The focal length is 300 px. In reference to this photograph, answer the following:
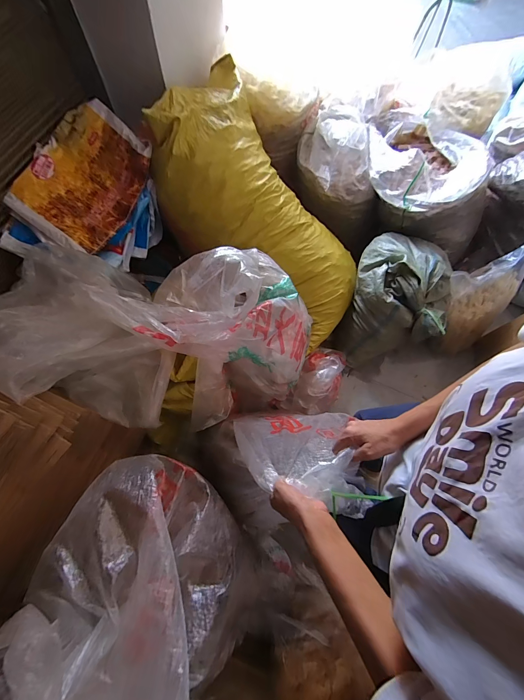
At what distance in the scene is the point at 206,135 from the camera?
951 mm

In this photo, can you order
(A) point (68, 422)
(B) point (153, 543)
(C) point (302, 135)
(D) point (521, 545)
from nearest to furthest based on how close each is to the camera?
(D) point (521, 545), (B) point (153, 543), (A) point (68, 422), (C) point (302, 135)

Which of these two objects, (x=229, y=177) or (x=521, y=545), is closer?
(x=521, y=545)

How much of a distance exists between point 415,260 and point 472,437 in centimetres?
103.8

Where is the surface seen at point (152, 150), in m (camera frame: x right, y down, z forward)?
(-0.331, -0.595, 0.951)

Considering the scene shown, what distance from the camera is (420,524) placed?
0.808 feet

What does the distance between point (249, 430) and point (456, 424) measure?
0.515 metres

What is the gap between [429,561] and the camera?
0.727 feet

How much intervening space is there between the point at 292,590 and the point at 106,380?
2.931 ft

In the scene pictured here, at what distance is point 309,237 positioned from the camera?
3.694ft

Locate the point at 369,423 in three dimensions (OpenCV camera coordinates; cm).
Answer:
(17.0, 11.8, 47.0)

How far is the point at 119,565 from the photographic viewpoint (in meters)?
0.528

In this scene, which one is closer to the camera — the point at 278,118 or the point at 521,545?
the point at 521,545

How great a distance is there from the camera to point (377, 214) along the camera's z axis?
1256mm

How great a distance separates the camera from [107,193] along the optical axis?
100.5 cm

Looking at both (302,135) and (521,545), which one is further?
(302,135)

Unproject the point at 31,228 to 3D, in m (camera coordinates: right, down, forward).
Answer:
(-0.695, -0.359, 0.933)

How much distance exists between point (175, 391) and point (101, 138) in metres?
0.821

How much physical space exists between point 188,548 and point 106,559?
14.7 centimetres

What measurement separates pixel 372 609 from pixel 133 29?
139.2cm

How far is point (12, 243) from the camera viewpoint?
3.070ft

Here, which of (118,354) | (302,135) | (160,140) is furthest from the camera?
(302,135)

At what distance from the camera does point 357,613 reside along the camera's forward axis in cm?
31.3
